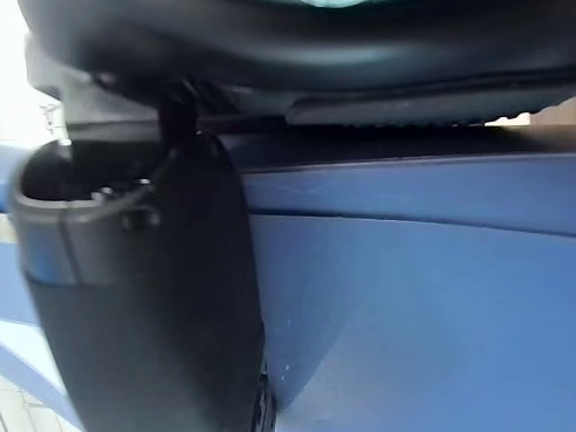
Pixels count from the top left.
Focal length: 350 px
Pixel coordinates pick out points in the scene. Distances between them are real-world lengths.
[request] How far is the spot at (319, 194) to the spot at (2, 288)? Reply in plain English.
[reply] distance from the spot at (319, 194) to the spot at (2, 288) is roughly 11.3 cm
[request] What's the depth to the spot at (2, 288)? Reply in plain English.
[reply] The distance between the lens and the spot at (2, 288) is 11.7 cm.
[request] Camera-to-spot at (297, 143) range? Reply in plain English.
[reply] The camera sees the spot at (297, 143) at a depth of 7.0 cm.
[request] Quick one: depth of the spot at (410, 90)? Reply in plain English.
[reply] The z-distance from the camera to the spot at (410, 90) is 5.4 cm.
[request] How far are the spot at (410, 90) and the spot at (522, 267) from each other? Reply in plain English.
[reply] The spot at (410, 90) and the spot at (522, 267) are 3.8 cm apart.
[request] Let me know the depth of the spot at (319, 194). Reply in plain English.
[reply] The spot at (319, 194) is at a depth of 6.5 cm.
[request] Tell me if the spot at (467, 246) is nearer to the camera than 13 cm. Return a boolean.
[reply] True
